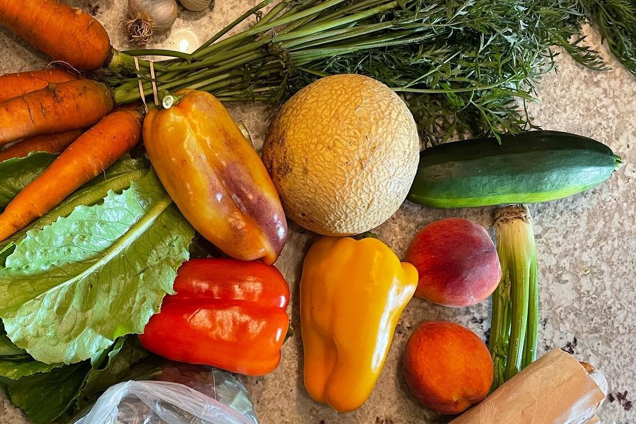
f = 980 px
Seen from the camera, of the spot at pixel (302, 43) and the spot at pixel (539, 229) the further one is the spot at pixel (539, 229).
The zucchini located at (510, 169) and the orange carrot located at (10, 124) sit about 43.6 cm from each other.
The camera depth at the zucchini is 88.0 cm.
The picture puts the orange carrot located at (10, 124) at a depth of 77.5 cm.
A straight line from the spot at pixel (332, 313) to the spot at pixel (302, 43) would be 22.9 cm long.
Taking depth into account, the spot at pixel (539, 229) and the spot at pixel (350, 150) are 27.3 cm apart.
